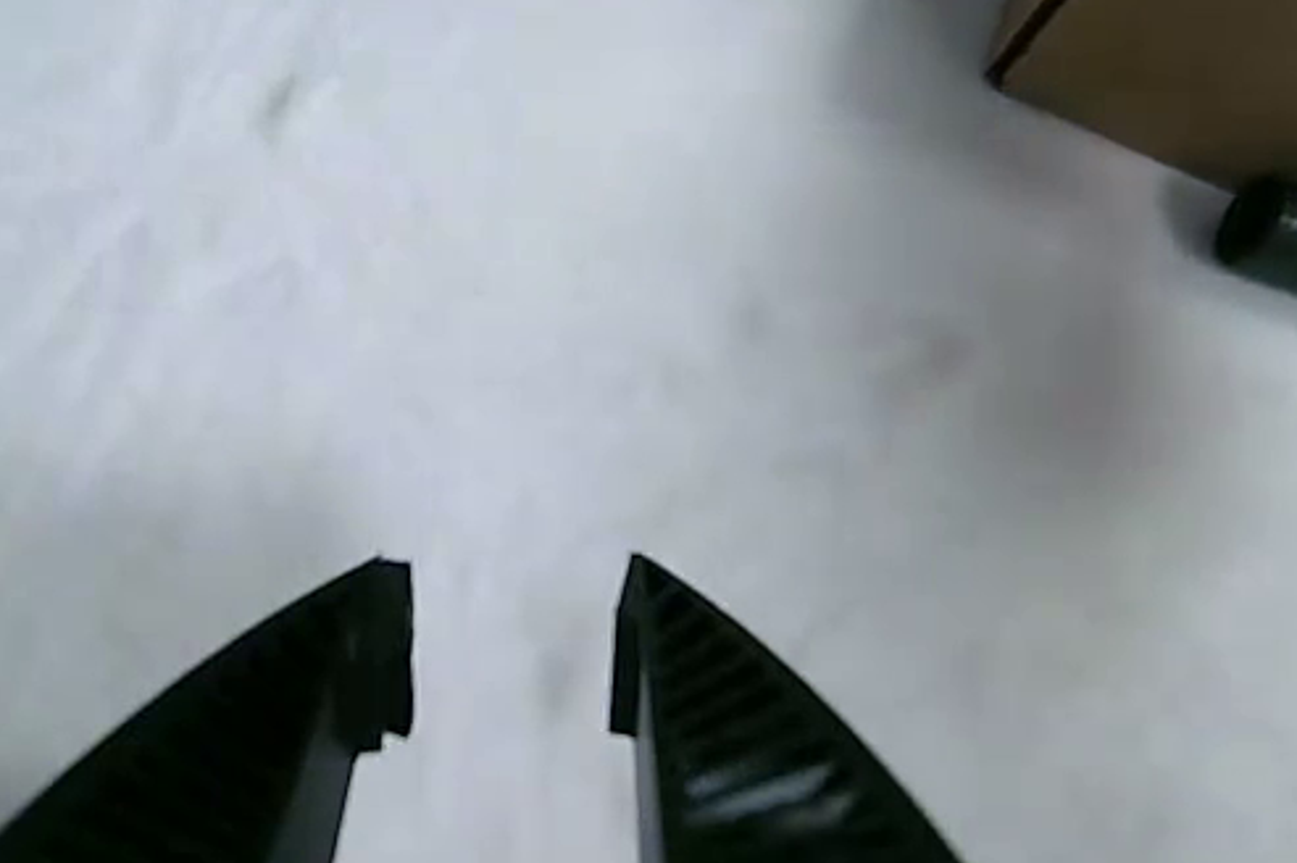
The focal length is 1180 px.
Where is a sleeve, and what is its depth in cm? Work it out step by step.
Location: (1269, 232)
Edge pixels: (1264, 177), (1264, 282)
Size in the image = 282 - 177 = 105 px
Physical size ≈ 2.1 cm
Distance = focal length * physical size / size in the image = 1180 * 2.1 / 105 = 23.6 cm
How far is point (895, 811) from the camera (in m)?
0.095
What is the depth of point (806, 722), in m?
0.107
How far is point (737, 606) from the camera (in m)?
0.180
